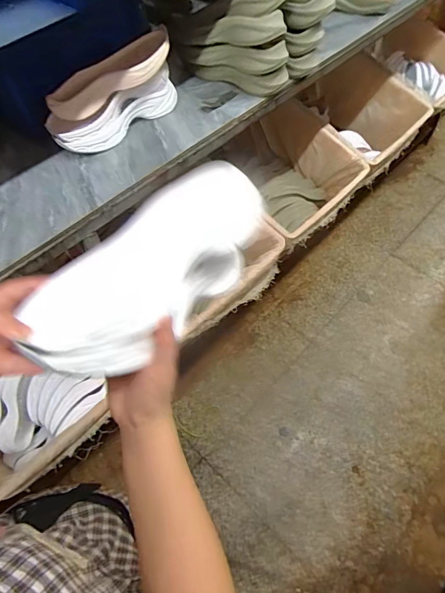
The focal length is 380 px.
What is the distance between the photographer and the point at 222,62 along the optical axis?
83.4cm

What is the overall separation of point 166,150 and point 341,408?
109.7 cm

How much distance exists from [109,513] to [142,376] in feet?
0.835

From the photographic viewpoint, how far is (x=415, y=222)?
1.917 meters

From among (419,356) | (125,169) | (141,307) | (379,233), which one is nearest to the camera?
(141,307)

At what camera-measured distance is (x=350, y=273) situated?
1.759 meters

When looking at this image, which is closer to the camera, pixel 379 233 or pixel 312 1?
pixel 312 1

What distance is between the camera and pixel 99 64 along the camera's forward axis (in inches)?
28.84

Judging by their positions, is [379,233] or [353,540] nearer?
[353,540]

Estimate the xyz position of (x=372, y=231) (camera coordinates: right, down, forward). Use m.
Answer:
(0.742, -0.320, 1.889)

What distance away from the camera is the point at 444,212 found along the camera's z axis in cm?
193.1

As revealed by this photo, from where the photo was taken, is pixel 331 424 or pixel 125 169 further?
pixel 331 424

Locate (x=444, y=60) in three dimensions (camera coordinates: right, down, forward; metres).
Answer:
(1.049, -1.115, 1.797)

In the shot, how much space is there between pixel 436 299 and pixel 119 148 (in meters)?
1.488

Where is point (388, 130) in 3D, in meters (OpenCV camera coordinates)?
(0.758, -0.760, 1.742)

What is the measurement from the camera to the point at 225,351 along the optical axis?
156.6cm

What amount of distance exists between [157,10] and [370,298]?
1310 millimetres

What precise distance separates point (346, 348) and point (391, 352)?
0.591ft

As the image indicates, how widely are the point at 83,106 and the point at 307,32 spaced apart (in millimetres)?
494

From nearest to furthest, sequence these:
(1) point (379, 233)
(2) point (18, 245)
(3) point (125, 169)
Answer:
(2) point (18, 245) → (3) point (125, 169) → (1) point (379, 233)

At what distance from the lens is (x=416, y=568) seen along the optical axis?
116.0 cm

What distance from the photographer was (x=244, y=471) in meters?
1.322

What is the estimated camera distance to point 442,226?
6.180 ft
